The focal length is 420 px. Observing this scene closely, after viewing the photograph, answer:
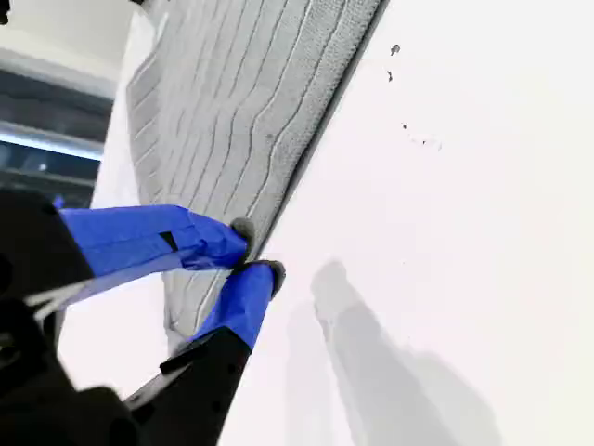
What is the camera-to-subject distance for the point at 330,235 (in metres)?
0.153

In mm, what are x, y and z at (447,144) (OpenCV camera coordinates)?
(40, -21, 115)

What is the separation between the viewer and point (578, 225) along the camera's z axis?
86mm

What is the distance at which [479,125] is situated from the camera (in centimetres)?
10.7

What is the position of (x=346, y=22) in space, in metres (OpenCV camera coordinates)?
(0.017, -0.072, 0.152)

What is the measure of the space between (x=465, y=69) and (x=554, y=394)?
0.081m

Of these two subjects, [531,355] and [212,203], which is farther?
[212,203]

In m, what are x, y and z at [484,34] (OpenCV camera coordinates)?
(0.047, -0.048, 0.108)

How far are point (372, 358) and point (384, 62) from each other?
0.095m

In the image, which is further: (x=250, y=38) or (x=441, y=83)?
(x=250, y=38)

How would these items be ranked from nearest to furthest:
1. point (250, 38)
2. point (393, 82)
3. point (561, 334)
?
point (561, 334), point (393, 82), point (250, 38)

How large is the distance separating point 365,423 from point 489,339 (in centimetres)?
5.1

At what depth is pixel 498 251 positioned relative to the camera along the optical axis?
0.327 feet

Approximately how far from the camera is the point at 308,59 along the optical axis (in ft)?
0.558

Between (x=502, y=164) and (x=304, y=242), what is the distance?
82 millimetres

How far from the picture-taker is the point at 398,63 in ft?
0.435

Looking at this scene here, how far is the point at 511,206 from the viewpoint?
0.322ft

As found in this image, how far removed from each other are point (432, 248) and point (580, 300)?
3.8 cm

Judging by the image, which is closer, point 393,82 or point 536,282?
point 536,282

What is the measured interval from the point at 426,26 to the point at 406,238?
63mm

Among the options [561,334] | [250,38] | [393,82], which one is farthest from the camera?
[250,38]

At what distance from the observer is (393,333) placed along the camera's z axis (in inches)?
4.92

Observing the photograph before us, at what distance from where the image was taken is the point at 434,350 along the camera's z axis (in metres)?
0.113
